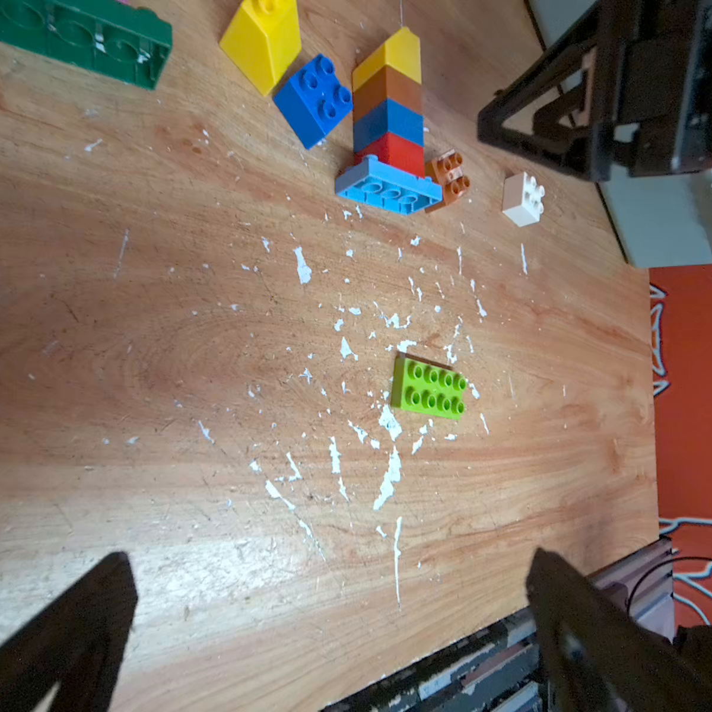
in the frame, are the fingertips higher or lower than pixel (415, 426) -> lower
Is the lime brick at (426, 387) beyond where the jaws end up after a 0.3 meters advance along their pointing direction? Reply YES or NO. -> NO
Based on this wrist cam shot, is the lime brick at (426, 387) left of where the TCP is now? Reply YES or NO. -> NO
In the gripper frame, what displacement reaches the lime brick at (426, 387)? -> 0.068 meters to the right, 0.059 meters down, 0.168 meters forward
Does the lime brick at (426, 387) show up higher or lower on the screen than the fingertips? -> higher
